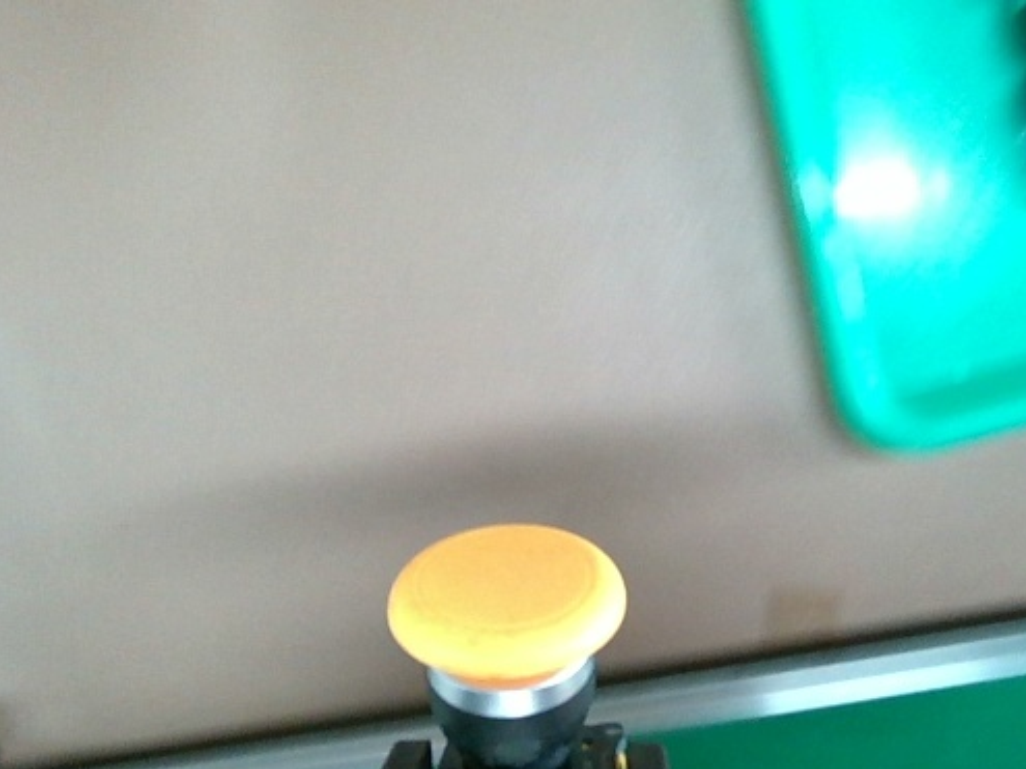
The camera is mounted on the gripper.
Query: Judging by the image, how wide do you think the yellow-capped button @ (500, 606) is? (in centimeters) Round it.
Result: 4
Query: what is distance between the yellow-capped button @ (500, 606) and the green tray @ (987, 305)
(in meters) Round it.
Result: 0.25
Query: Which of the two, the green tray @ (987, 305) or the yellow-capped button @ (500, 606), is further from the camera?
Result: green tray
